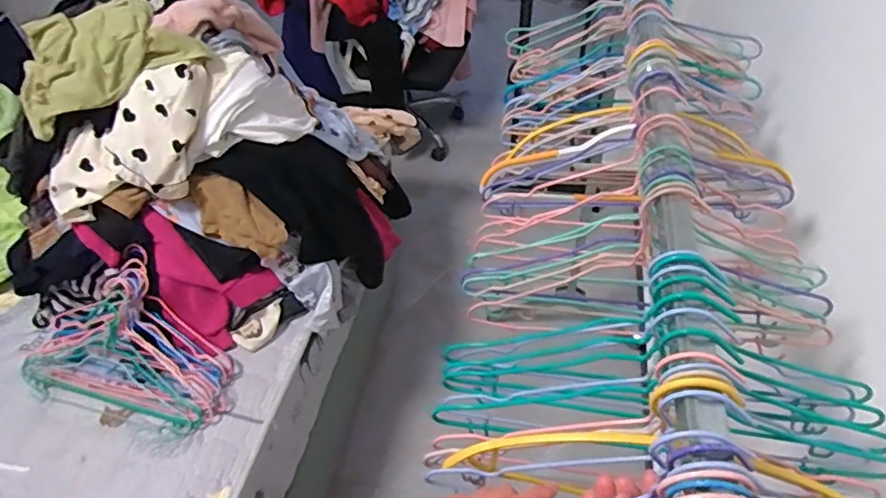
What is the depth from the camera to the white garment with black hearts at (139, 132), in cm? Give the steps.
Edge pixels: (52, 168), (191, 168)
Physical span across the line of sight ~ 26.9 cm
Apparent span = 191 - 52 = 139 px
Focal length ~ 550 px
Distance = focal length * physical span / apparent span = 550 * 26.9 / 139 = 106.4 cm
